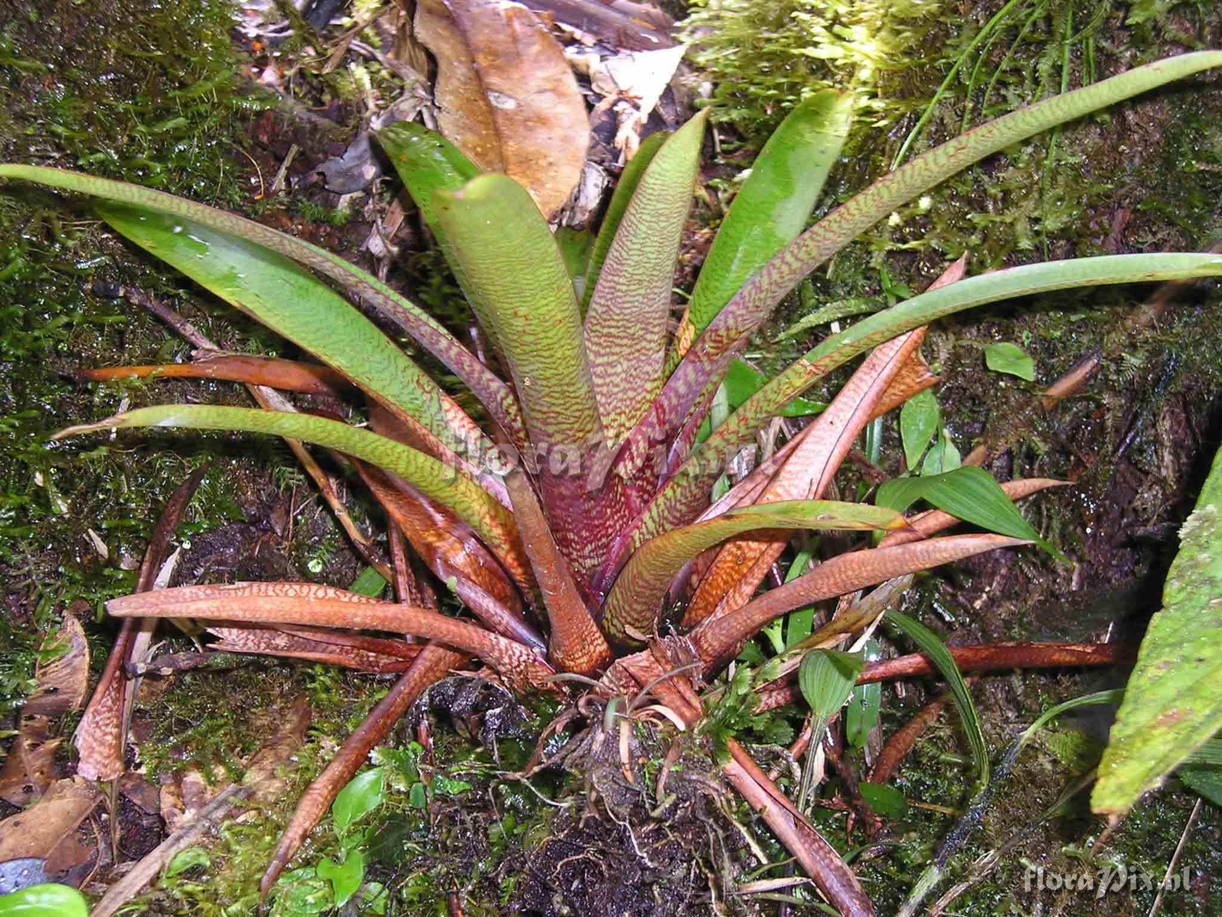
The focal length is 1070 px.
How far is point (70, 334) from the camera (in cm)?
48.9
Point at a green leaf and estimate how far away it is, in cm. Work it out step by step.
Pixel: (352, 445)
Opposite edges: (55, 434), (510, 515)
Size in the image = sqrt((510 - 55)^2 + (515 - 434)^2) = 462 px
Real size ≈ 16.4 cm
Distance = focal length * real size / size in the image = 1070 * 16.4 / 462 = 38.0 cm
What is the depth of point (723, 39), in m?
0.560
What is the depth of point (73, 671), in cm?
49.1
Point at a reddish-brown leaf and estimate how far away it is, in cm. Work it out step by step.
Pixel: (338, 617)
Opposite edges: (110, 602), (554, 671)
Size in the image = sqrt((554 - 110)^2 + (671 - 602)^2) = 449 px
Real size ≈ 17.8 cm
Distance = focal length * real size / size in the image = 1070 * 17.8 / 449 = 42.4 cm
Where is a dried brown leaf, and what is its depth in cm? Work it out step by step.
Pixel: (62, 675)
Opposite edges: (46, 716), (80, 622)
Size in the image = sqrt((80 - 46)^2 + (716 - 622)^2) = 100 px
Real size ≈ 4.5 cm
Distance = focal length * real size / size in the image = 1070 * 4.5 / 100 = 48.1 cm
